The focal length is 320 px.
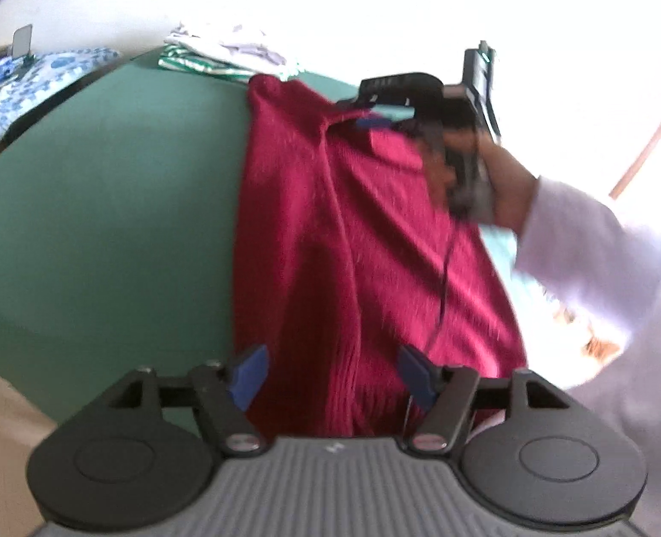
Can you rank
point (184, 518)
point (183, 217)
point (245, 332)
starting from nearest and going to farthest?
point (184, 518)
point (245, 332)
point (183, 217)

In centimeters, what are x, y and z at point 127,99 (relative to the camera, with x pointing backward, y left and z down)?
(-32.1, 27.0, -22.6)

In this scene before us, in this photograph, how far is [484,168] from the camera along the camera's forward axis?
0.256 m

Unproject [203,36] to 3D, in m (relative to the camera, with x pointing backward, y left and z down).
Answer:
(-0.435, 0.230, -0.421)

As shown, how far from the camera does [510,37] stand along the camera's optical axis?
60.7cm

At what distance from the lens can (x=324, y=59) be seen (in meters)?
0.693

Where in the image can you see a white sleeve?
(592, 261)

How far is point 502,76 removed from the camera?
711mm

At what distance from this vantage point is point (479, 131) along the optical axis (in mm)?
252

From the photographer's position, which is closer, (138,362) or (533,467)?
(533,467)

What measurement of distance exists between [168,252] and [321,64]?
707 millimetres

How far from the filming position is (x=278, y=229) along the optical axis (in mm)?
260

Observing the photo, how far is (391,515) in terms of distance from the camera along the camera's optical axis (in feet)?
0.138

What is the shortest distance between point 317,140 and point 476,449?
0.365 meters

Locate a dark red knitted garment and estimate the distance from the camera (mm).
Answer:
(361, 245), 306 mm

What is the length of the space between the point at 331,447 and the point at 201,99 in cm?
45.4

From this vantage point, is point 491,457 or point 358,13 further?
point 358,13

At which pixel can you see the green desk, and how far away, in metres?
(114, 193), 0.238 metres

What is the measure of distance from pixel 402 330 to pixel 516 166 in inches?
7.06

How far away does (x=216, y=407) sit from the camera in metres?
0.075
